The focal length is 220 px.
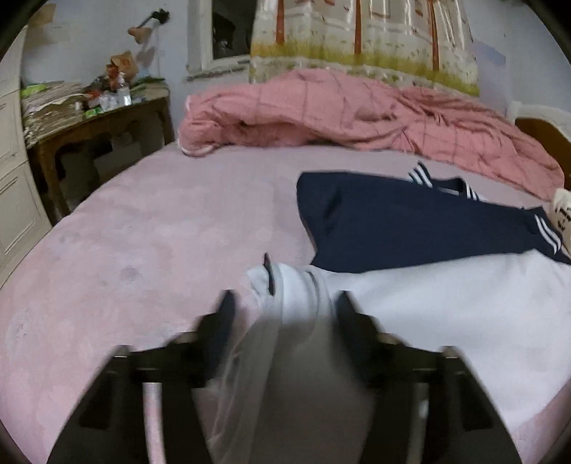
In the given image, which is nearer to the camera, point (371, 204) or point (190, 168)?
point (371, 204)

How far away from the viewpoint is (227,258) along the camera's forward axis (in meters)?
0.211

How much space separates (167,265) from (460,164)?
0.770 metres

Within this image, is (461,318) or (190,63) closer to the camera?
(461,318)

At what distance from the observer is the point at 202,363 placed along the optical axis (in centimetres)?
6.8

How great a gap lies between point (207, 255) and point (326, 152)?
416 mm

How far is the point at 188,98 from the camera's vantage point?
556 millimetres

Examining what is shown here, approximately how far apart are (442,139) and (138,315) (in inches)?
31.84

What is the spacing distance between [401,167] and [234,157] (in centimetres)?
39.8

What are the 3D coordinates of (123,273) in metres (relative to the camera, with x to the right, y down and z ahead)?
(-0.172, 0.043, 0.189)

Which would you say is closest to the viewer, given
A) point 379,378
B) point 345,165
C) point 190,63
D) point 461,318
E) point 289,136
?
point 379,378

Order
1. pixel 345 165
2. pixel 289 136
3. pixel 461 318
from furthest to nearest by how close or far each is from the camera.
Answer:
pixel 289 136 > pixel 345 165 > pixel 461 318

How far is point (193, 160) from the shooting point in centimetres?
49.6

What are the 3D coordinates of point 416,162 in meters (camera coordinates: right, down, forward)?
(0.353, -0.190, 0.510)

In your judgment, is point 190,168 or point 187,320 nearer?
point 187,320

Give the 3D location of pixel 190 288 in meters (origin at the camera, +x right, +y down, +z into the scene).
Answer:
(-0.083, 0.049, 0.178)

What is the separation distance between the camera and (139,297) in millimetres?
165

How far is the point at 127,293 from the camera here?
0.168 meters

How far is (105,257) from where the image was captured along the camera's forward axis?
0.206 m

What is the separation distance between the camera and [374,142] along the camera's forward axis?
558 mm

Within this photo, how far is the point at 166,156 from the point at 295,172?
0.415 meters

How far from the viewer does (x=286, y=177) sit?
38.2cm

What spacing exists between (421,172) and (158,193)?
0.472 m
